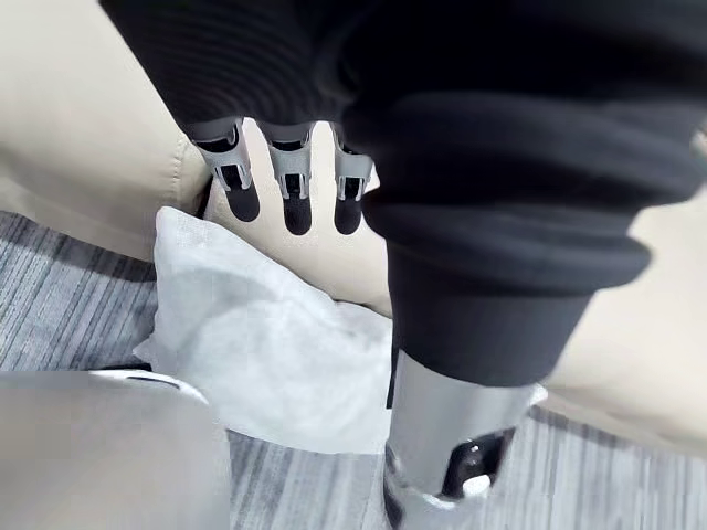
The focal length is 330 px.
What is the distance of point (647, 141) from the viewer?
0.043 meters

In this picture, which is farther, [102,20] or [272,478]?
[272,478]

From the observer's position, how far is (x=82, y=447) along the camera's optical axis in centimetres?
11.5

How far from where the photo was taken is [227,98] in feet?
0.243

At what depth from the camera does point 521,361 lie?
0.061 metres

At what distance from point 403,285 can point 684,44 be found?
0.049m

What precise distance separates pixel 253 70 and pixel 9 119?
9.90 inches

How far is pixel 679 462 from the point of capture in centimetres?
98.9

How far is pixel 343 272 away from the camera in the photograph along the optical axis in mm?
325

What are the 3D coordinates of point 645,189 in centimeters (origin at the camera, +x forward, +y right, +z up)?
(4.5, 3.8, 1.1)

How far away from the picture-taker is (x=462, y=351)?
0.204ft

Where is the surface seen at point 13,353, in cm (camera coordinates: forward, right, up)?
(43.0, -45.2, -10.3)

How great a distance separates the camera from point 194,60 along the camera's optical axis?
6.1cm

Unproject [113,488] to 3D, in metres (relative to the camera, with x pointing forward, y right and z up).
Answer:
(0.110, -0.083, -0.071)

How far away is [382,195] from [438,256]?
0.64 inches

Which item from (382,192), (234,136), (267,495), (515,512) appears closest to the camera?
(382,192)

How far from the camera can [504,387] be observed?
63 mm

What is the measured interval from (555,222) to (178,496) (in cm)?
16.2

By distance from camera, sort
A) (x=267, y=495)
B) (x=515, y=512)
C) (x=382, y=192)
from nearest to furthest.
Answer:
(x=382, y=192), (x=267, y=495), (x=515, y=512)

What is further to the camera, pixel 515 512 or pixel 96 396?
pixel 515 512

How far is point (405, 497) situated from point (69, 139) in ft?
0.919

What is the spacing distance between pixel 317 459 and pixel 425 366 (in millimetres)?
599

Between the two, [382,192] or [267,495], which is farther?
[267,495]
